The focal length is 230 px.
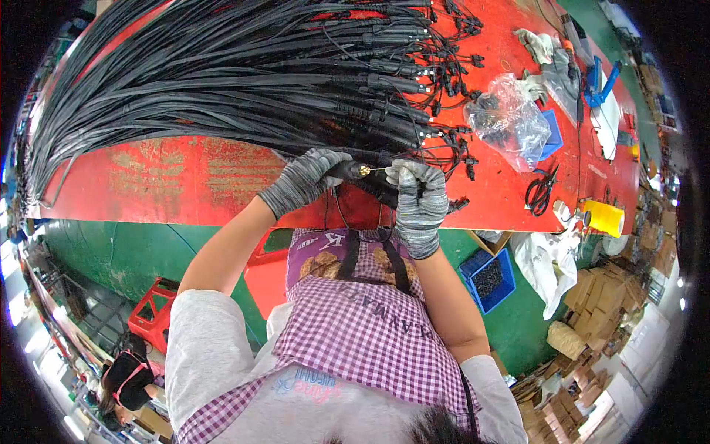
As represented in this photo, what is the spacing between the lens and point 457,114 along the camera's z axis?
1.576 feet

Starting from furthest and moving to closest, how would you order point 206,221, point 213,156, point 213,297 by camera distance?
point 206,221 → point 213,156 → point 213,297

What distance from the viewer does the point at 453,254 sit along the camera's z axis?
1351 mm

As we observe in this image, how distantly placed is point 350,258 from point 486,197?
0.425 metres

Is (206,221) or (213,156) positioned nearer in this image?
(213,156)

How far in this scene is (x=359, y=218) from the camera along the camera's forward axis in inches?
21.20

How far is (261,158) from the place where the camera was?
0.482 meters

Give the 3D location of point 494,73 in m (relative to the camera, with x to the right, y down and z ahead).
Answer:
(0.423, -0.443, 0.447)

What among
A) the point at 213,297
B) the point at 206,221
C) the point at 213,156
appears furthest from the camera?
the point at 206,221

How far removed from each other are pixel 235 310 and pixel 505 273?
5.459 ft

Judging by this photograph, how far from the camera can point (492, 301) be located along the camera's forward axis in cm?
131.9

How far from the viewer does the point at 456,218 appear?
565 mm

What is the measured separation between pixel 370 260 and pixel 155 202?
63.0cm

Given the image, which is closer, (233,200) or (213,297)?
(213,297)

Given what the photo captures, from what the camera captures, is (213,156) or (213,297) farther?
(213,156)

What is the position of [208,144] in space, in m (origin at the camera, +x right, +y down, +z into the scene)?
(-0.347, -0.203, 0.461)

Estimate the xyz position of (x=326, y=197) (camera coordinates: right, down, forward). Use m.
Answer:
(-0.051, -0.066, 0.525)

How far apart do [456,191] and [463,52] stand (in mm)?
407

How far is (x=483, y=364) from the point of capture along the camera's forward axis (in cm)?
24.3

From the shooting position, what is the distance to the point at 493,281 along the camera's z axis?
4.502 feet

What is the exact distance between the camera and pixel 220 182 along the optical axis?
1.616 ft

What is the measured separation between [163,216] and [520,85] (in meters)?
1.122

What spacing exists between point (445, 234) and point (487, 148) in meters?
0.891
